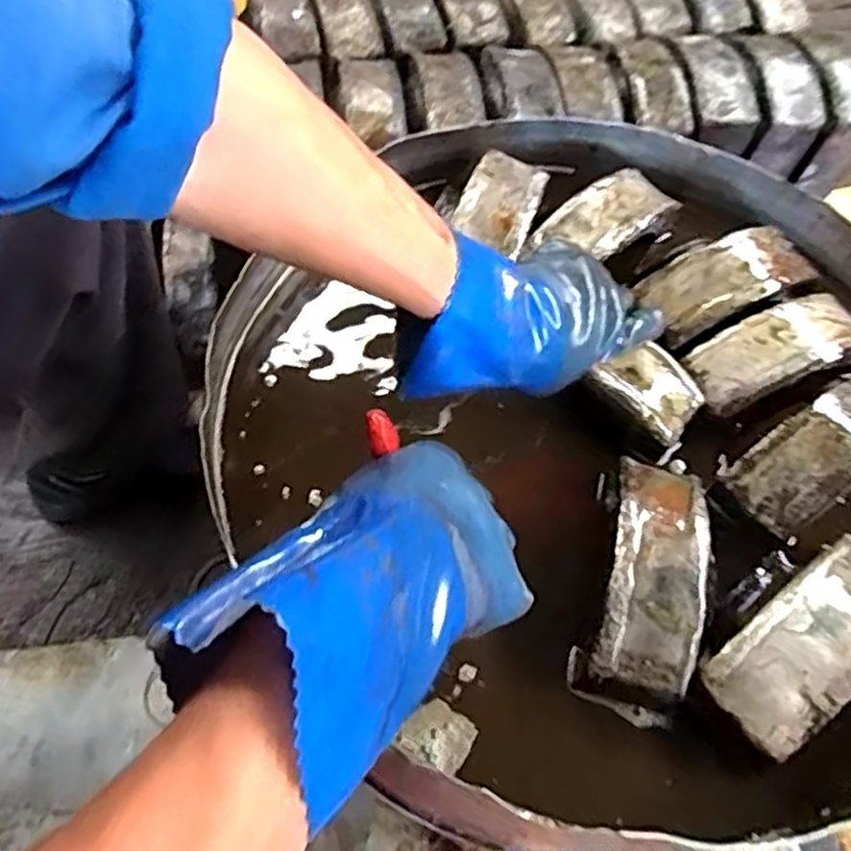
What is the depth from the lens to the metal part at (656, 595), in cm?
49.4
